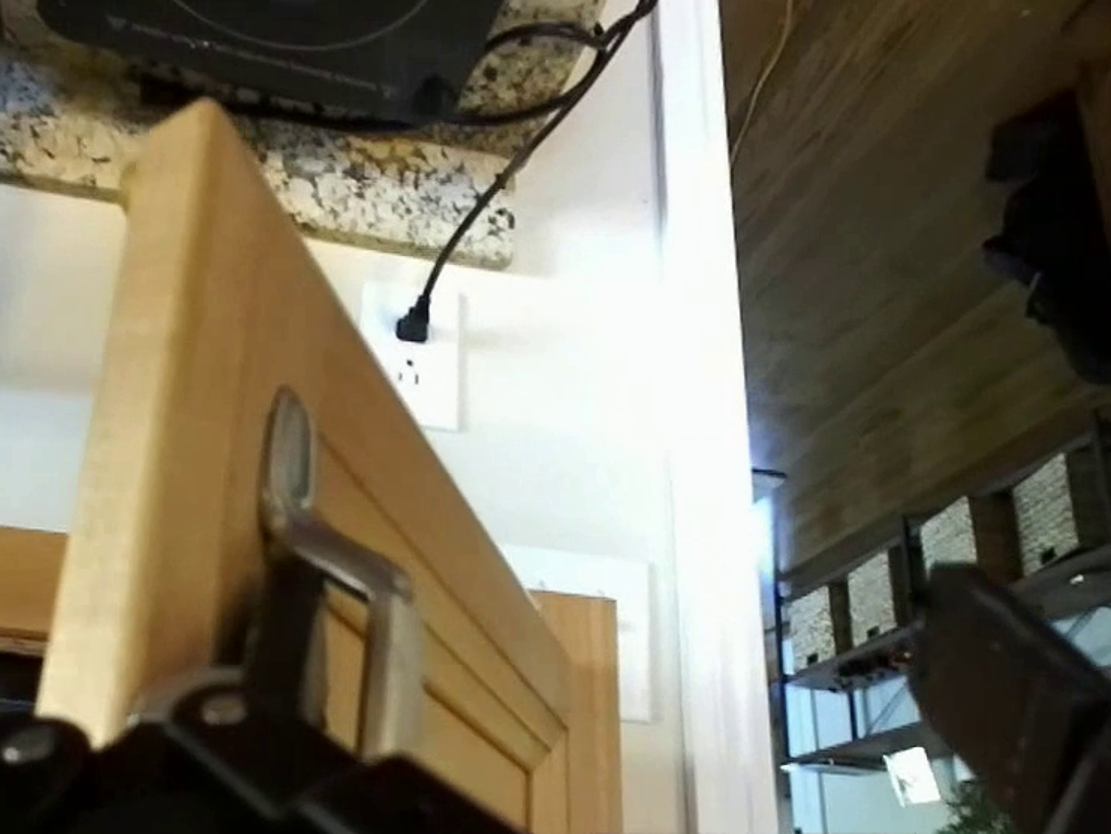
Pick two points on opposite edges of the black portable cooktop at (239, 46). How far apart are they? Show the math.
True span ~ 26.2 cm
Edges: (95, 46), (482, 46)
Apparent span = 482 - 95 = 387 px
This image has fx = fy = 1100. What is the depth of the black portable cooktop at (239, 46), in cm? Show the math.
Depth = focal length * true span / apparent span = 1100 * 26.2 / 387 = 74.5 cm
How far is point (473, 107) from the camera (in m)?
0.86
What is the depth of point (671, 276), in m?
0.98
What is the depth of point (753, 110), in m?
2.25
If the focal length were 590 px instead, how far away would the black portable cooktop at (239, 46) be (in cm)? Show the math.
Depth = focal length * true span / apparent span = 590 * 26.2 / 387 = 39.9 cm
